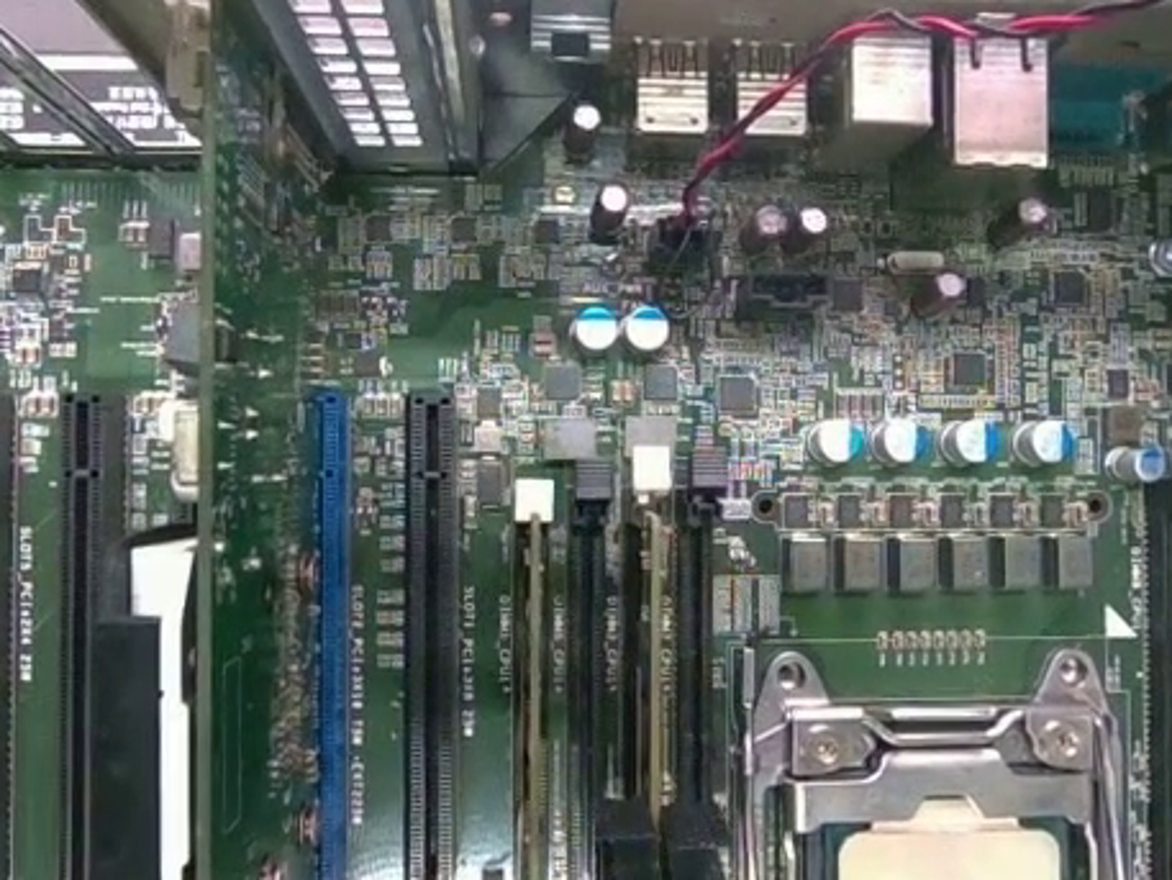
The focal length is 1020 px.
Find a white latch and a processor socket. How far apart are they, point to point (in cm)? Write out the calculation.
White latch: at (652, 463), depth ~ 17.6 cm
Processor socket: at (927, 850), depth ~ 18.8 cm
Offset in the image plane ~ 8.9 cm
Depth offset = 18.8 - 17.6 = 1.2 cm
Total distance = sqrt(offset in the image plane**2 + depth offset**2) = sqrt(8.9**2 + 1.2**2) = 9.0 cm
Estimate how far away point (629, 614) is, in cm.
19.0
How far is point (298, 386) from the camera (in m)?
0.159
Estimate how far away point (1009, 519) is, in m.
0.196
